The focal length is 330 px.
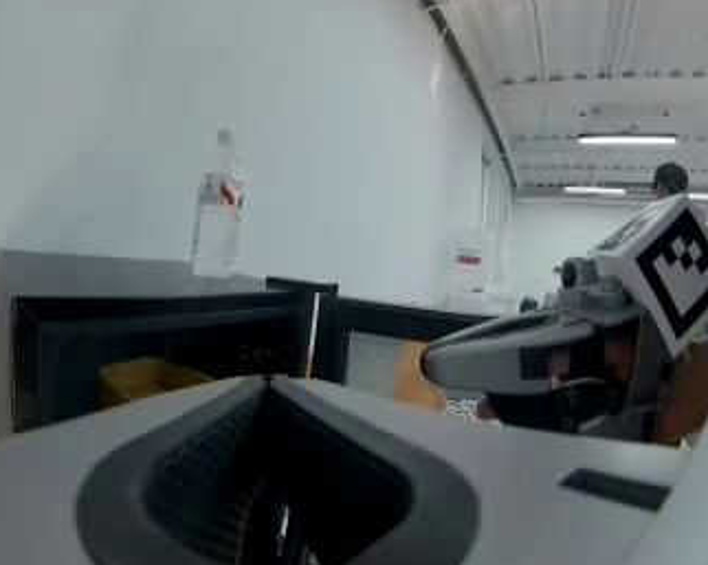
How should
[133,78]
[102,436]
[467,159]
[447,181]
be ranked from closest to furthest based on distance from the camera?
1. [102,436]
2. [133,78]
3. [447,181]
4. [467,159]

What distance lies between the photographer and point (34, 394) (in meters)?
0.18

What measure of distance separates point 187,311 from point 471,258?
248.7cm

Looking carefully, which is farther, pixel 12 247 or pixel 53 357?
pixel 12 247

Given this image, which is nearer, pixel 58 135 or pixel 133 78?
pixel 58 135

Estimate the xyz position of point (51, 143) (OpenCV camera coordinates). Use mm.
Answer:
(-489, -216, 363)

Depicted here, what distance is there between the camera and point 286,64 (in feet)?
2.70

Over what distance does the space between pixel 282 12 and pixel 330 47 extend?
26.2 centimetres

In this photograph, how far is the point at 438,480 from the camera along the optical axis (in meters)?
0.07

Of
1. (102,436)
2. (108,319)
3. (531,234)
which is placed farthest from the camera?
(531,234)

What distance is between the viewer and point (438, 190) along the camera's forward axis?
221.6 cm

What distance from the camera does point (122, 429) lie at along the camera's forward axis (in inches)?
2.69

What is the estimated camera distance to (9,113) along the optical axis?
287mm

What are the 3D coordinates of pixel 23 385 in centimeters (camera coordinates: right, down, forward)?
(-23.7, 9.4, 17.1)

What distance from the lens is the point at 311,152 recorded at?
0.99 metres

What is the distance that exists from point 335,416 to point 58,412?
0.27 metres

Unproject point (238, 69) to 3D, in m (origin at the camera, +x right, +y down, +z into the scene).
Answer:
(-0.265, -0.529, 0.677)

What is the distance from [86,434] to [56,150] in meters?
0.58

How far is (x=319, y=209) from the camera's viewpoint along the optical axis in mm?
1081

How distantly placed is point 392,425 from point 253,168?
0.82 metres

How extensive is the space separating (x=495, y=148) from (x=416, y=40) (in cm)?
293.8

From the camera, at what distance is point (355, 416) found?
0.09 meters

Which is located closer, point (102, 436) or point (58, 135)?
point (102, 436)
